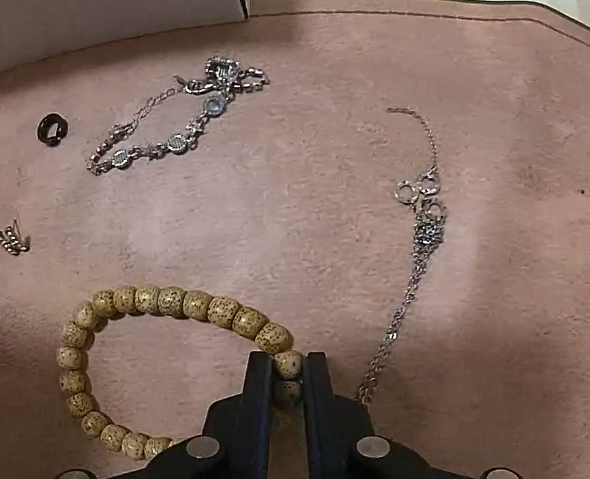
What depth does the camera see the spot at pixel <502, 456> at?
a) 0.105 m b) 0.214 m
a
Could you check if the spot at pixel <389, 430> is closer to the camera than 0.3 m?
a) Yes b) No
a
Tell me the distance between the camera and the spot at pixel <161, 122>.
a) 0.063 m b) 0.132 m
b
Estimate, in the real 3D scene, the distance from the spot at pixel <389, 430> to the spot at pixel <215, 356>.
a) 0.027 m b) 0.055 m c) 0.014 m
b
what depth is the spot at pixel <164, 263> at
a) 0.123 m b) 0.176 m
a
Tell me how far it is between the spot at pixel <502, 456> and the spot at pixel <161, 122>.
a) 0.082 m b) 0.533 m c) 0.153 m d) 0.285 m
c
